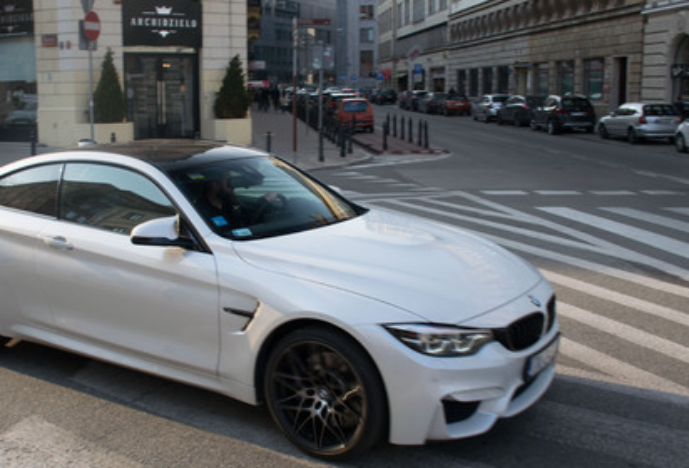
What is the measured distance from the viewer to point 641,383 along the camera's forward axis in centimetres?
567

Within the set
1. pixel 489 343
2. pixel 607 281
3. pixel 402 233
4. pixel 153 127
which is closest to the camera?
pixel 489 343

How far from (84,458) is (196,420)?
0.70 metres

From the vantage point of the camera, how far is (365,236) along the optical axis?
5068 mm

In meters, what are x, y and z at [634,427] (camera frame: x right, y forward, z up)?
(1.60, 4.93, -1.07)

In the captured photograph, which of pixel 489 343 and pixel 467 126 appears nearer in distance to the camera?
pixel 489 343

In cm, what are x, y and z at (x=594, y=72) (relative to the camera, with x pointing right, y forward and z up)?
(1318, 4672, 854)

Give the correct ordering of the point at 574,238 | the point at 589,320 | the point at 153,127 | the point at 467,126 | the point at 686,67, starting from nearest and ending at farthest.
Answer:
the point at 589,320
the point at 574,238
the point at 153,127
the point at 686,67
the point at 467,126

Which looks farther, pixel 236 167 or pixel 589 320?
pixel 589 320

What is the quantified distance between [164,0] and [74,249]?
73.2 feet

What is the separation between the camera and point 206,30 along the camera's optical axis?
1049 inches

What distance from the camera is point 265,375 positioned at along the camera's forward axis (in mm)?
4481

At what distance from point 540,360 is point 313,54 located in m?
20.0

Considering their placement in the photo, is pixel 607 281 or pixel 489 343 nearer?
pixel 489 343

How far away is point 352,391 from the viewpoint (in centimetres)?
421

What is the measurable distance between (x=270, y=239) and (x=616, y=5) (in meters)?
42.3

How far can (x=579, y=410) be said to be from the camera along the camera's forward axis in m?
5.15

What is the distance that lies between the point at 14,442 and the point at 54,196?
1703 millimetres

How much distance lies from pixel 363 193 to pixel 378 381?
12.2 metres

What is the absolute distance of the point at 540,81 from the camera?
55.4 m

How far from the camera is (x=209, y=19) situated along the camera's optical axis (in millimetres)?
26632

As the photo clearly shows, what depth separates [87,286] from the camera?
5.14m

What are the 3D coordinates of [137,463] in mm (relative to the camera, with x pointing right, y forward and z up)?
(-1036, 4305, -1154)
